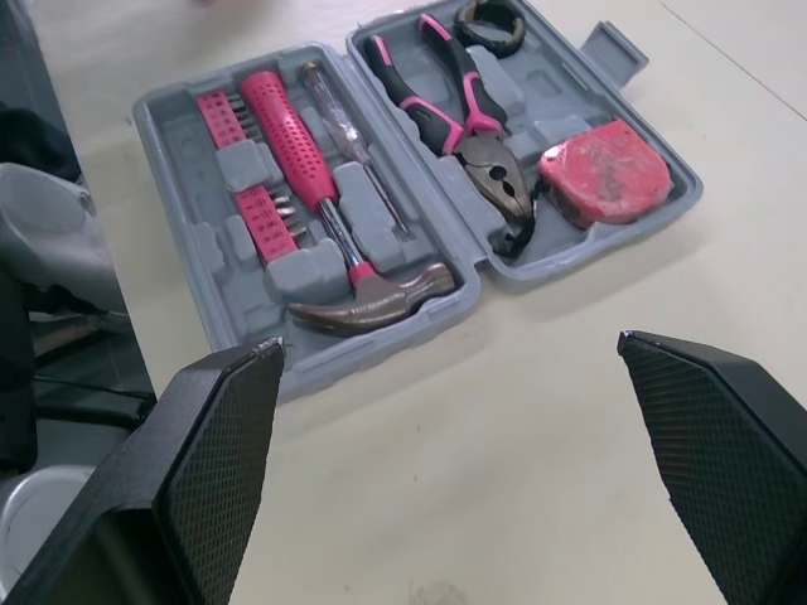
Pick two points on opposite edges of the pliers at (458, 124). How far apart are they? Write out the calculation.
Actual size ~ 4.5 cm
Edges: (429, 146), (492, 100)
Size in the image = sqrt((492 - 429)**2 + (146 - 100)**2) = 78 px
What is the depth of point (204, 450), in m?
0.065
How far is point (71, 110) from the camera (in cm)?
30.1
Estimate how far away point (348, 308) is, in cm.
22.0
